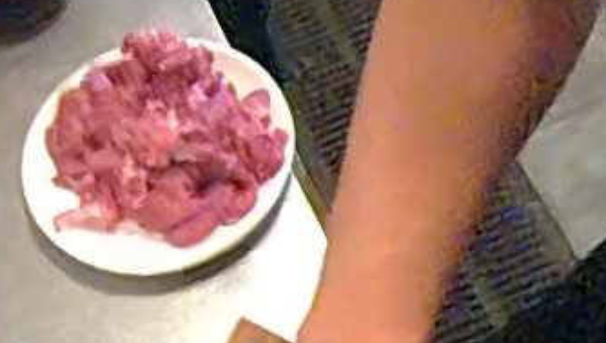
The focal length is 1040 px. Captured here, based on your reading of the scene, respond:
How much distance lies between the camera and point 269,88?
651mm

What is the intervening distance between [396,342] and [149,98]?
276mm

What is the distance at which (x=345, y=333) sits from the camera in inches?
16.52

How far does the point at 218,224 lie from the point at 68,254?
0.089 meters

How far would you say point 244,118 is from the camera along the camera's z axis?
0.632 m

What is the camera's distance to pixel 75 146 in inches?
25.23

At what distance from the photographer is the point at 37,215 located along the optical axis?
0.645 meters

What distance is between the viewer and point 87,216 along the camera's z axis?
2.028ft

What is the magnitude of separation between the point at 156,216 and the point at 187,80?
8.4 cm

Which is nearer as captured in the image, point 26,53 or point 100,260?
point 100,260

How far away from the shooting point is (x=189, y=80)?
63.2 centimetres

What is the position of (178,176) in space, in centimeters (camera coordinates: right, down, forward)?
(-7.4, 0.3, 61.7)

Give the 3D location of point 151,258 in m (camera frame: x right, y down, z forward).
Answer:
(-0.089, 0.051, 0.608)

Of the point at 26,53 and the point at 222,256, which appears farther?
the point at 26,53

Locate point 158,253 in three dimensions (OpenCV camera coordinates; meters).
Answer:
(-0.085, 0.048, 0.609)

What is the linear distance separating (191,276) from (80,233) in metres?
0.071

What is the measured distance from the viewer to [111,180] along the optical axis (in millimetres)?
613

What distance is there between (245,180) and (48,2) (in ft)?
0.685

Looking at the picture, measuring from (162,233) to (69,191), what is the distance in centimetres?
6.6

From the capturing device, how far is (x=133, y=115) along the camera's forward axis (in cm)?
62.7
